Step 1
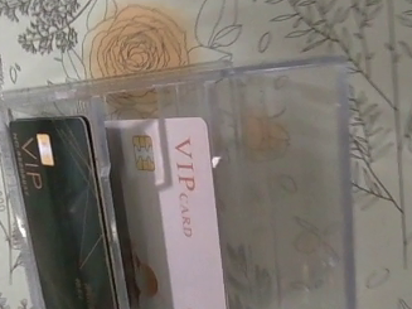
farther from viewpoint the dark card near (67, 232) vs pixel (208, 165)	dark card near (67, 232)
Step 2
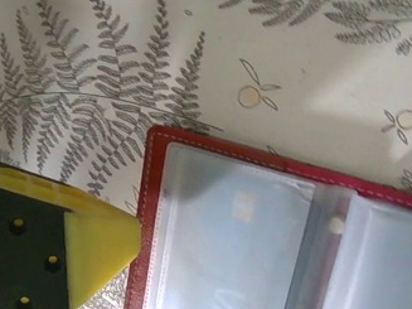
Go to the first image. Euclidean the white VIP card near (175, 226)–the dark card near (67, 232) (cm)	4.1
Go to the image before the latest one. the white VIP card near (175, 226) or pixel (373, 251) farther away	pixel (373, 251)
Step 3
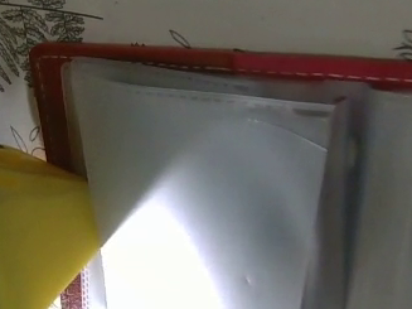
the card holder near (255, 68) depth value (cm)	9.9
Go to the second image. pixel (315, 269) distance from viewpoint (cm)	16.8
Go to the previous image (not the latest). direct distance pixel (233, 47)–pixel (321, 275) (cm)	8.5
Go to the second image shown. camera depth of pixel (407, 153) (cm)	15.9
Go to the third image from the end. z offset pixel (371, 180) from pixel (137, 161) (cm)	4.4
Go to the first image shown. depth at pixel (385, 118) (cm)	19.9
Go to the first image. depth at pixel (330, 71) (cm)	19.5
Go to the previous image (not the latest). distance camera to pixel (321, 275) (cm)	16.7
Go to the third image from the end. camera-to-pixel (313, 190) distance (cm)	20.2
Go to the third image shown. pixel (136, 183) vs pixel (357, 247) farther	pixel (136, 183)
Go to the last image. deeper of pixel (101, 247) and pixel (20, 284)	pixel (101, 247)
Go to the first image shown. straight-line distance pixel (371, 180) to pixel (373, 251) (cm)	2.9
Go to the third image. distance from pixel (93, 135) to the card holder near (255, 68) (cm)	4.7
